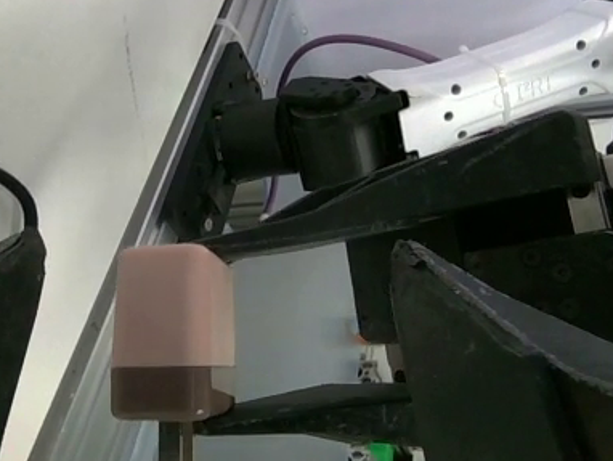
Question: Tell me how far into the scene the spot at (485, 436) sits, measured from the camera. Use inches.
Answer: That's 3.8 inches.

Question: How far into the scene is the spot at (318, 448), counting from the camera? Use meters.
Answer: Roughly 0.719 meters from the viewpoint.

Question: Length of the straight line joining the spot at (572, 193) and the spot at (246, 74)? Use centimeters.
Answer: roughly 41.8 centimeters

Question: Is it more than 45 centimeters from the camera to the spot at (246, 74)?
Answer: Yes.

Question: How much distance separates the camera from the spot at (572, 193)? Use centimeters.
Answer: 18.6 centimeters or so.

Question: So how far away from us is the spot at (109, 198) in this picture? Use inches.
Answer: It's roughly 15.2 inches from the lens.

